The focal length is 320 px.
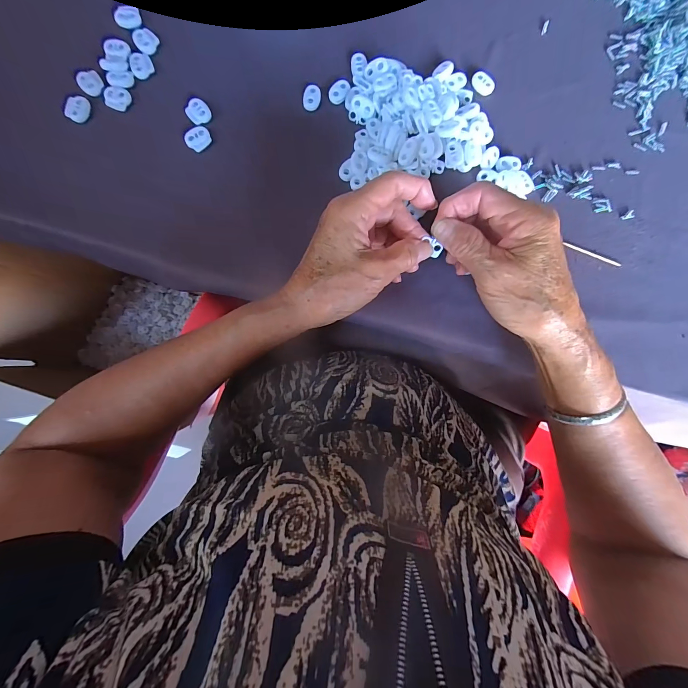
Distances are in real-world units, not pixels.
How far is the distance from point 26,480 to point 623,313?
0.49 meters

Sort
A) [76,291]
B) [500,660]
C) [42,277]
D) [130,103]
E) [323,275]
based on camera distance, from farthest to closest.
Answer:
[76,291]
[42,277]
[130,103]
[323,275]
[500,660]

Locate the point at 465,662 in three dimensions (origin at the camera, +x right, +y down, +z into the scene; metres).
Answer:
(0.052, 0.138, 0.138)

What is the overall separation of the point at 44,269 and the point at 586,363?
865mm

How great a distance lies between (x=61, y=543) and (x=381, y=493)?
0.596 feet

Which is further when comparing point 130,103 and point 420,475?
point 130,103

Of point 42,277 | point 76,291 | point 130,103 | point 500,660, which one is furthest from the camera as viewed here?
point 76,291

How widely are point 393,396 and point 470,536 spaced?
0.387 feet

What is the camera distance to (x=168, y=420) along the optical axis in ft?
0.79

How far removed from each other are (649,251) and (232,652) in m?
0.43

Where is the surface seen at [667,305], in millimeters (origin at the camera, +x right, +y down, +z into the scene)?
(305, -37, 301)

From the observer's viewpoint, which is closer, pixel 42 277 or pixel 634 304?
pixel 634 304

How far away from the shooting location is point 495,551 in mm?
190

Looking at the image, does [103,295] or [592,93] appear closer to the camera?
[592,93]

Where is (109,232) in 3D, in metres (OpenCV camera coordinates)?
(-0.213, -0.101, 0.288)

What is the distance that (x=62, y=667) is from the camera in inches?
4.72

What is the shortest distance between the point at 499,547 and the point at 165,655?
17.9cm

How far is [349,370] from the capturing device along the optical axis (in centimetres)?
30.4

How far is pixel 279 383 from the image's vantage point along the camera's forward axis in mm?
314

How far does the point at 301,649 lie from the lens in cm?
12.3

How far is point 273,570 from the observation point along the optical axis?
0.15 meters

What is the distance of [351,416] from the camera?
262 mm

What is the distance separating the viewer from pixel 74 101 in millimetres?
286
